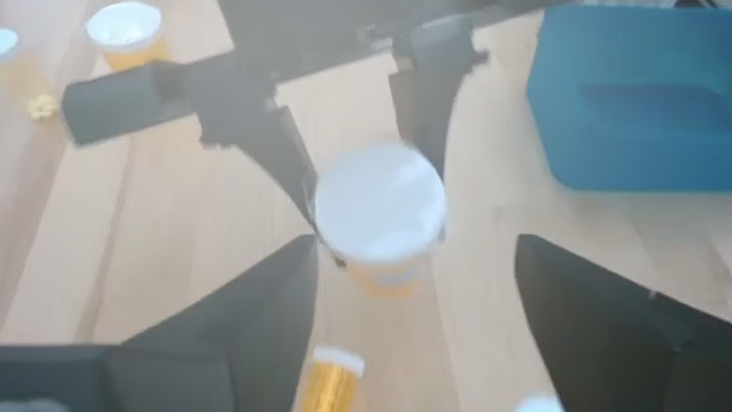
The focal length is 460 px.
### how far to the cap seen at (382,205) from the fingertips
5.0 cm

